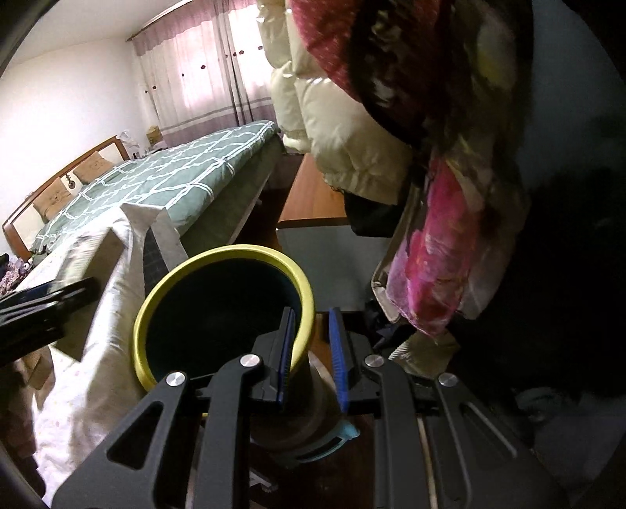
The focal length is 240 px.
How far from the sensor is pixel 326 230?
1.962 ft

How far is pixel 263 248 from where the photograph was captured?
1.046 ft

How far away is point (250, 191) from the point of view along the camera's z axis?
145.5cm

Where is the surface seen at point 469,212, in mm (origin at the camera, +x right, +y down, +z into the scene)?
(84, -23, 105)

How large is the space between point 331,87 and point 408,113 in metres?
0.077

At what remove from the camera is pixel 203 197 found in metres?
0.928

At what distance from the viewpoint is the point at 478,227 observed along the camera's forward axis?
11.0 centimetres

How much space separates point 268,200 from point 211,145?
0.708m

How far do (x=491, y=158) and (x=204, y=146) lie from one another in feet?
6.424

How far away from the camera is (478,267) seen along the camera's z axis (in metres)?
0.128

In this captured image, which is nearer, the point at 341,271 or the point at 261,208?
the point at 341,271

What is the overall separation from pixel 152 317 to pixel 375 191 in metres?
0.317

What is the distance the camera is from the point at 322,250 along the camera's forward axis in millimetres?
639

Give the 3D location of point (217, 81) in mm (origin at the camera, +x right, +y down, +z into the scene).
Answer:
(-1154, -2155, 2231)

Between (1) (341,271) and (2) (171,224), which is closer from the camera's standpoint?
(2) (171,224)

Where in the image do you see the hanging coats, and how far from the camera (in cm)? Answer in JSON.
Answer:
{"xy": [391, 116], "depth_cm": 13.8}

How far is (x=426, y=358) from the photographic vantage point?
0.297 metres

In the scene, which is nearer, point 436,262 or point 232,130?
point 436,262
